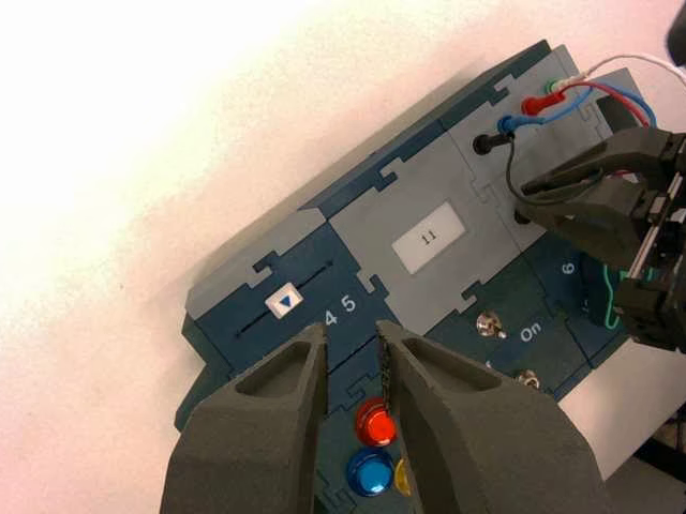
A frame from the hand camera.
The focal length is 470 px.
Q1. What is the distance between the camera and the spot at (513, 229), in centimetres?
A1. 32.9

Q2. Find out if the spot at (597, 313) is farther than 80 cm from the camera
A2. No.

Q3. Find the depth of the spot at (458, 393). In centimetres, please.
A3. 8.8

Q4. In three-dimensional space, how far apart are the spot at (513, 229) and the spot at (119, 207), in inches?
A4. 11.2

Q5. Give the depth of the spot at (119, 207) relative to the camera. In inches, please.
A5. 13.2

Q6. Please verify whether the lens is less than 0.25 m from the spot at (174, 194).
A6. No.

